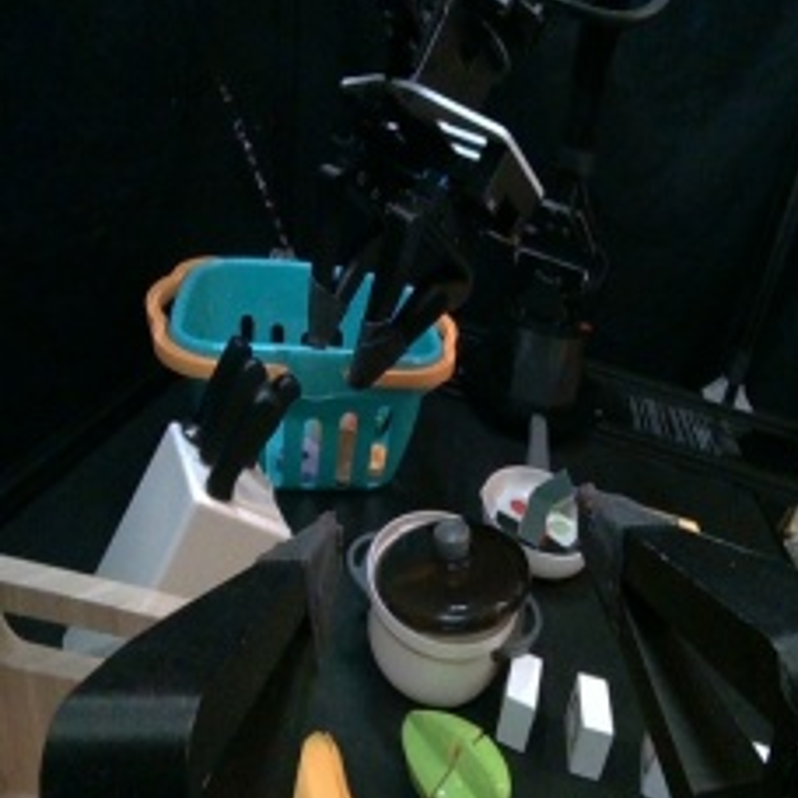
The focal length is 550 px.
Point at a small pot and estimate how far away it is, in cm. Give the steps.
Pixel: (439, 659)
Opposite edges: (369, 627), (527, 582)
Size in pixels = √((527 - 369)² + (627 - 582)²) = 164 px
True size ≈ 10.0 cm
Distance = focal length × true size / size in pixels = 550 × 10.0 / 164 = 33.5 cm
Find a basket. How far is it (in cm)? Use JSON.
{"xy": [334, 435], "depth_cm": 43.5}
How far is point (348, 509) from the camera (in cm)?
45.9
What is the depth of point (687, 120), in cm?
64.6
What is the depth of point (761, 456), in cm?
65.7
